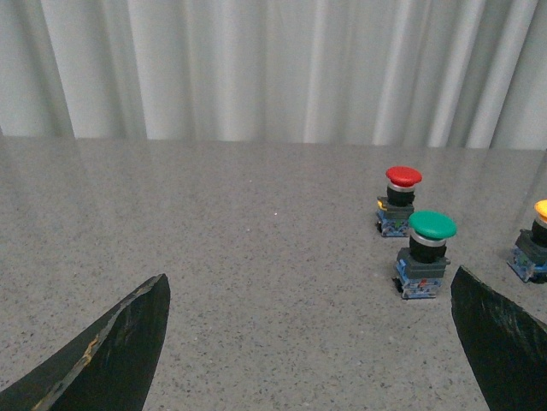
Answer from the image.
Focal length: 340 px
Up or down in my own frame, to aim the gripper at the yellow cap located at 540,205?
down
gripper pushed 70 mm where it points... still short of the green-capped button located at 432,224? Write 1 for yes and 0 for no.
1
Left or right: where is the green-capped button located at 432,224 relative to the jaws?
right
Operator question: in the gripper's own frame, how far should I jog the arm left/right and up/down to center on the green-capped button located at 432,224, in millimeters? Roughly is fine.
right by 120, down by 82
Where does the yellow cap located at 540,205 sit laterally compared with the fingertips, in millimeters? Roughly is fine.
right by 235
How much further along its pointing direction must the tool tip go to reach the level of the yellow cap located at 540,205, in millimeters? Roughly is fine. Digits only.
191
